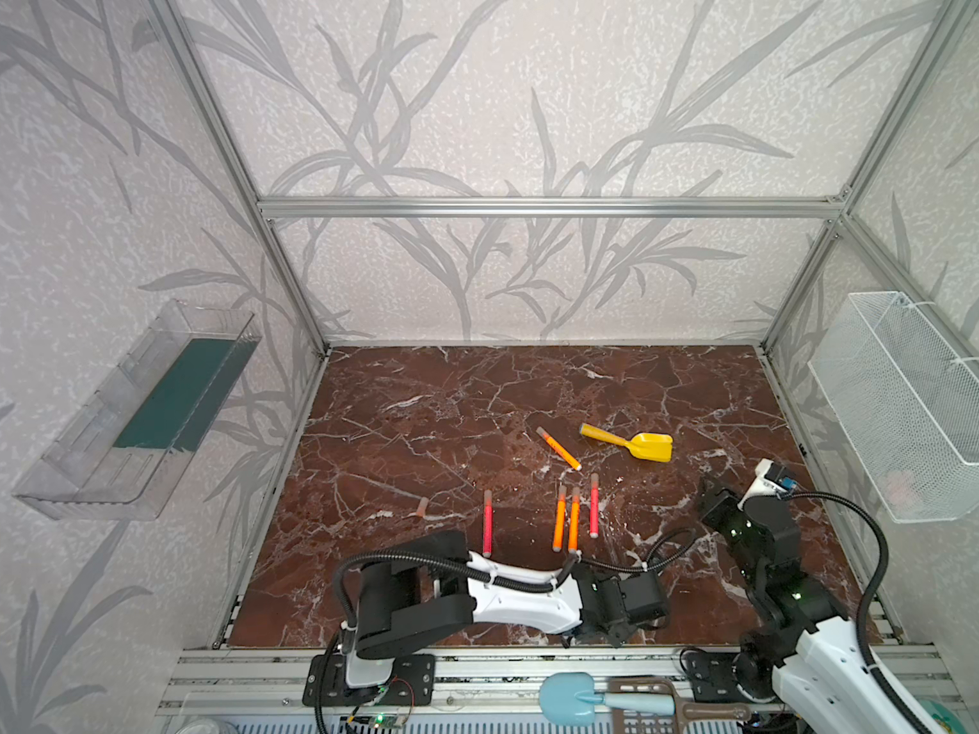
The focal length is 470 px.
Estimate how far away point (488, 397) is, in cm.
113.1
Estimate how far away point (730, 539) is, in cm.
70.2
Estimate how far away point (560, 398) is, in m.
1.130
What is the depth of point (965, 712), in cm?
73.2
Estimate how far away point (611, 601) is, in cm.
63.1
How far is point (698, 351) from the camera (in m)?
1.234
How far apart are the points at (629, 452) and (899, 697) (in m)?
0.592
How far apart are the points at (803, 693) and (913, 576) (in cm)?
40.3
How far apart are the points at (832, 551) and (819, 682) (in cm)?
36.3
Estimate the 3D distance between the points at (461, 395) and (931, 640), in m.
0.989
